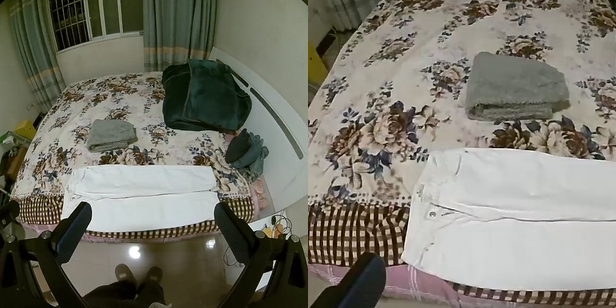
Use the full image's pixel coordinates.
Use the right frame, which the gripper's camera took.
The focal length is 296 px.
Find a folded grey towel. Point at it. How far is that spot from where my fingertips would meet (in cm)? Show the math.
Where the fingertips would meet: at (505, 243), depth ≈ 13.1 cm
Folded grey towel: at (515, 85), depth ≈ 84.4 cm
Ahead = object depth - fingertip depth = 84.4 - 13.1 = 71.3 cm
Right of the fingertips ≈ 2.8 cm
Down from the fingertips ≈ -27.1 cm
Straight-line distance = sqrt(ahead^2 + right^2 + down^2) = sqrt(71.3^2 + 2.8^2 + (-27.1)^2) = 76.3 cm
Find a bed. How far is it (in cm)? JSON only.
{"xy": [454, 42], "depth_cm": 107.2}
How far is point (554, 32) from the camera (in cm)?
108.8
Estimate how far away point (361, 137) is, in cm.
86.0
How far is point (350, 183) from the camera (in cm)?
77.9
